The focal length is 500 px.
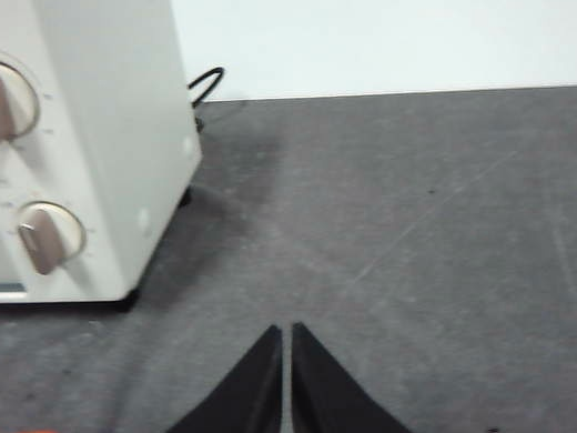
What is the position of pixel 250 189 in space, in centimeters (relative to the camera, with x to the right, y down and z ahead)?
(-3.7, -2.6, 48.0)

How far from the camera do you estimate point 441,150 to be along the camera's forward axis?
1.725 ft

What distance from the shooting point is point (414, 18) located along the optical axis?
641 millimetres

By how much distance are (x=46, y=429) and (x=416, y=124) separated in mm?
483

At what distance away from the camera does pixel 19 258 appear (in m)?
0.291

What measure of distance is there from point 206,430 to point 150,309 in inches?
10.77

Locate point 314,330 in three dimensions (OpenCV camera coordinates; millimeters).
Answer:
(16, 70, 309)

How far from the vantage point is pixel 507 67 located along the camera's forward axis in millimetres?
661

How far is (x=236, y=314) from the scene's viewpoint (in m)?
0.325

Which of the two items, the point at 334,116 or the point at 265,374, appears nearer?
the point at 265,374

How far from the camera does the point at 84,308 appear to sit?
1.117 feet

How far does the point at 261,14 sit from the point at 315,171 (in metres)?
0.275

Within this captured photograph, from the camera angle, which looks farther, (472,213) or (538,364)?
(472,213)

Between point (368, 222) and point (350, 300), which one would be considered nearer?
point (350, 300)

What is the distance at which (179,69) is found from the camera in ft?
1.372

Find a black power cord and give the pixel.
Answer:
(218, 72)

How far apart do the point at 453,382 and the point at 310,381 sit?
20.4 cm

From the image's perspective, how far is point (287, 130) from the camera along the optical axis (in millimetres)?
606
